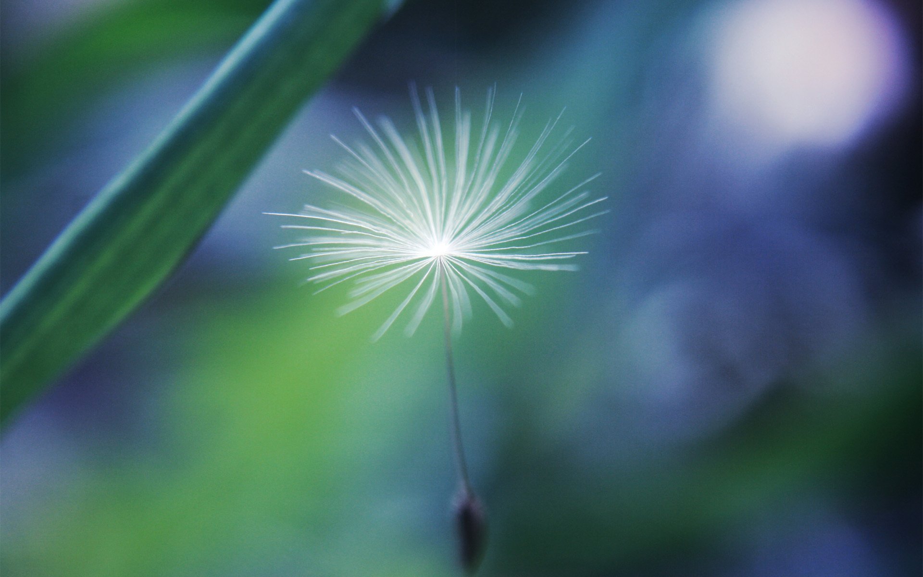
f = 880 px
So how far away from us is the surface at column 193, row 157 in this picture in m?
Answer:
Around 0.025 meters
Measure the dandelion seed at pixel column 447, row 234 to the surface at column 193, row 157, straight line. Give it in m.
Answer:
Around 0.011 meters
camera to the surface at column 13, row 395 distance pls
Give it in m.
Answer:
Around 0.025 meters
